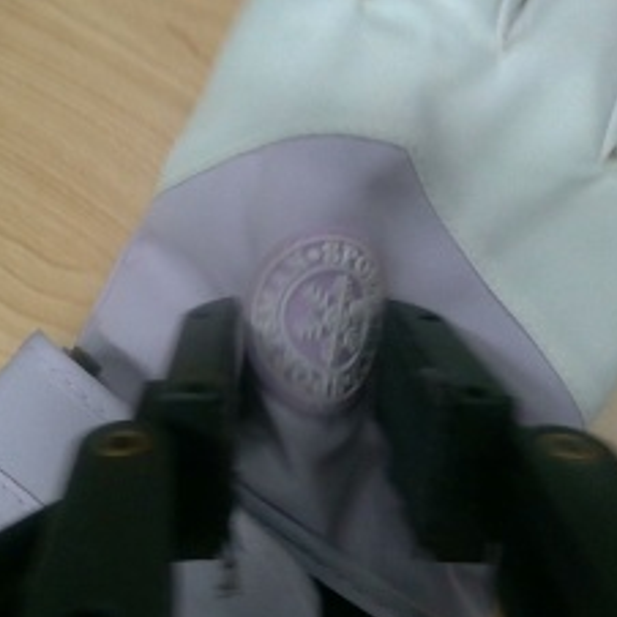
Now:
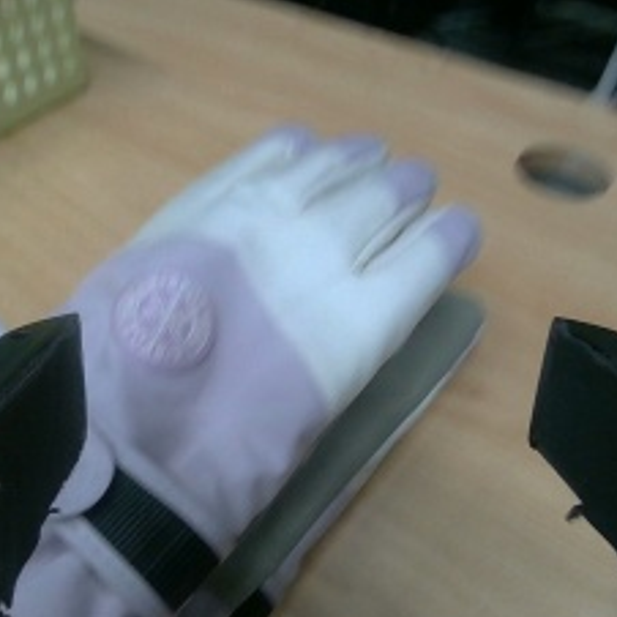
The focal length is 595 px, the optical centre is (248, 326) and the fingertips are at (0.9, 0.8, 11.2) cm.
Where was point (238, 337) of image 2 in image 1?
[421, 299]
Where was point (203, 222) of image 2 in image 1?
[341, 80]
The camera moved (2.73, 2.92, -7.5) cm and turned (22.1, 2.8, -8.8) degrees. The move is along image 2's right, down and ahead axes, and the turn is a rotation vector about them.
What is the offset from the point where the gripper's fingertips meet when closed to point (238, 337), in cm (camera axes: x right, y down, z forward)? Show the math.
Match in image 1: (421, 299)
Lens distortion: small
Corrected for the turn = (421, 299) rotated by (-22.1, -2.8, 8.8) degrees = (384, 562)
Parallax in y = 562 − 337 = 225 px
Pixels from centre = 562 − 326 = 236 px
Depth = (focal length × move down − pixels from centre × move ahead) / parallax = (595 × 2.92 − 236 × (-7.5)) / 225 = (1737.4 − (-1770)) / 225 = 3507.4 / 225 = 15.6 cm
Right of the camera = (x − centre x) × depth / focal length = (238 − 248) × 15.6 / 595 = -0.3 cm
Down from the camera = (y − centre y) × depth / focal length = (337 − 326) × 15.6 / 595 = 0.3 cm
From the fingertips = (right, down, depth) − fingertips = (-0.3, 0.3, 15.6) − (0.9, 0.8, 11.2) = (-1.2, -0.5, 4.4) cm
Between the fingers? no
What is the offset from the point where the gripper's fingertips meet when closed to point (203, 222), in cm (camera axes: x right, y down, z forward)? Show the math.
Match in image 1: (341, 80)
Lens distortion: small
Corrected for the turn = (341, 80) rotated by (-22.1, -2.8, 8.8) degrees = (322, 335)
Parallax in x = 322 − 203 = 119 px
Pixels from centre = 322 − 248 = 74 px
Depth = (focal length × move right − pixels from centre × move ahead) / parallax = (595 × 2.73 − 74 × (-7.5)) / 119 = (1624.35 − (-555)) / 119 = 2179.35 / 119 = 18.3 cm
Right of the camera = (x − centre x) × depth / focal length = (203 − 248) × 18.3 / 595 = -1.4 cm
Down from the camera = (y − centre y) × depth / focal length = (222 − 326) × 18.3 / 595 = -3.2 cm
From the fingertips = (right, down, depth) − fingertips = (-1.4, -3.2, 18.3) − (0.9, 0.8, 11.2) = (-2.3, -4.0, 7.1) cm
Between the fingers? no
